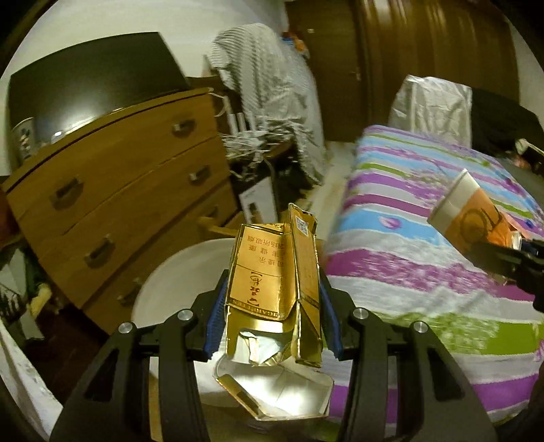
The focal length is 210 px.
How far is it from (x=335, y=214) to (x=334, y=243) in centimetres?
94.8

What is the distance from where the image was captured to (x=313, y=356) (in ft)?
0.228

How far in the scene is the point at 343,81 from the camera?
1994 millimetres

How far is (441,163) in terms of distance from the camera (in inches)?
24.03

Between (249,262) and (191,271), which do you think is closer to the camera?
(249,262)

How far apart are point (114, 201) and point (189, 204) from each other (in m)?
0.295

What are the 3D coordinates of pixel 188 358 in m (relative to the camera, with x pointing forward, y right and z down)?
(0.056, -0.029, 0.045)

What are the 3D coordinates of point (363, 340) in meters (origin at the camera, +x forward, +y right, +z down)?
(0.061, 0.032, 0.041)

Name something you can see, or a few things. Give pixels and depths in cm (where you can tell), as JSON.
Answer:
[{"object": "striped cloth", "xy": [272, 95], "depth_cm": 116.4}, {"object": "torn gold cigarette carton", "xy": [272, 282], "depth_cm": 9.7}, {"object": "dark wooden door", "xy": [425, 61]}, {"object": "dark flat screen", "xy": [92, 88]}]

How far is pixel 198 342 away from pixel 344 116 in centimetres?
275.0

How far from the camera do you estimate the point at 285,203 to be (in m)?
1.301

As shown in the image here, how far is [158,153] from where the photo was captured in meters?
0.547

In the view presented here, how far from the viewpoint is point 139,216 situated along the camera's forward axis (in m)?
0.526

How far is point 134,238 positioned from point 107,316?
0.878ft

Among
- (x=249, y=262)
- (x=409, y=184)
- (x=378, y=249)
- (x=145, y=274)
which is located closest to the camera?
(x=249, y=262)

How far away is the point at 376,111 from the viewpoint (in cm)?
169.4

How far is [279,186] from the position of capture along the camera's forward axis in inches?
47.12

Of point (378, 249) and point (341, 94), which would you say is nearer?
point (378, 249)
